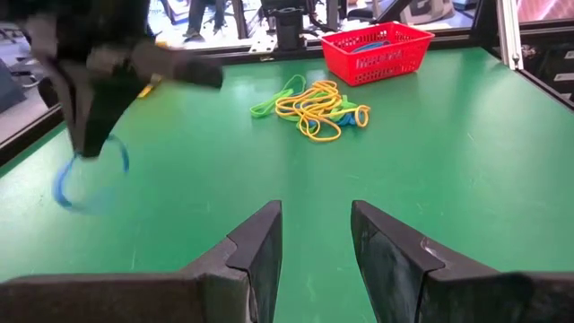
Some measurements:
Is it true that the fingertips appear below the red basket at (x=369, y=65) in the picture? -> Yes.
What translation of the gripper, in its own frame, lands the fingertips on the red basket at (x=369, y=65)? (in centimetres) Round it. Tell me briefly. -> Should be 11 cm right, 5 cm up and 36 cm forward.
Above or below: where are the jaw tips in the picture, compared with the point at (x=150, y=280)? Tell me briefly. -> The jaw tips appear above the point at (x=150, y=280) in the picture.
